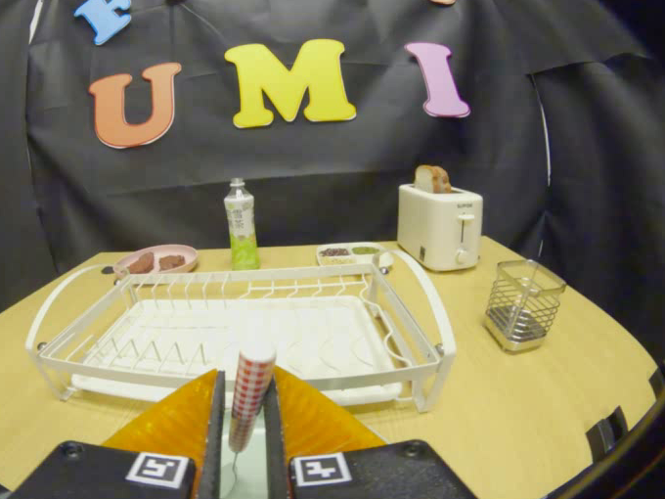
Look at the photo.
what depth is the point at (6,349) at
Its depth is about 24.9 centimetres.
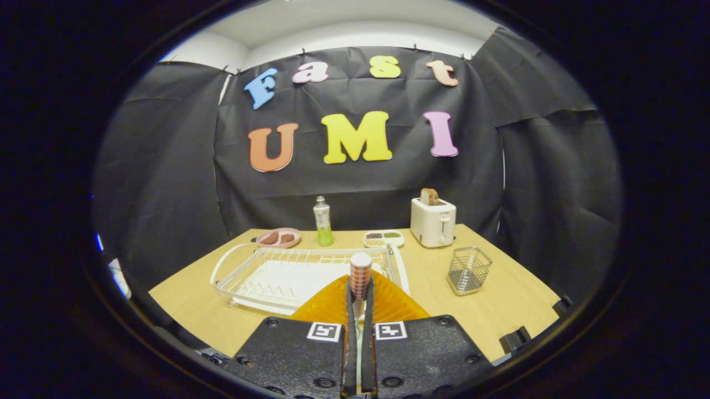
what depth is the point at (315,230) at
Its depth is about 92.4 centimetres.
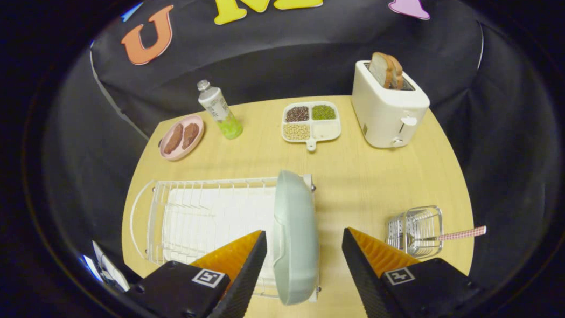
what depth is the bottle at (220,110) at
Its depth is about 41.9 centimetres.
